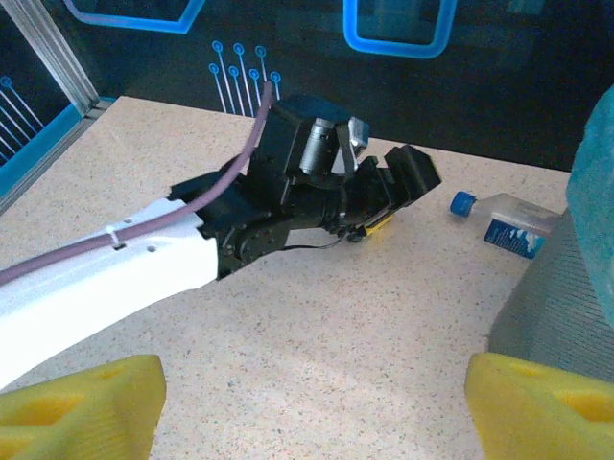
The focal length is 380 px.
Between the bin at pixel x=556, y=287 and the spot at pixel x=426, y=425, what's the distance?
Options: 20.0 cm | 13.2 cm
20.0 cm
Next: the spot at pixel x=227, y=34 or the bin at pixel x=556, y=287, which is closer to the camera?
Options: the bin at pixel x=556, y=287 | the spot at pixel x=227, y=34
the bin at pixel x=556, y=287
Of the spot at pixel x=218, y=181 and the spot at pixel x=426, y=425, is the latter farther from the camera?
Options: No | Yes
Yes
What is the true 3D distance from the spot at pixel x=227, y=34 to the spot at pixel x=218, y=181?
Options: 72.0 cm | 49.9 cm | 34.5 cm
34.5 cm
Is the spot at pixel x=45, y=25 farther from the camera than the spot at pixel x=493, y=89?
Options: Yes | No
Yes
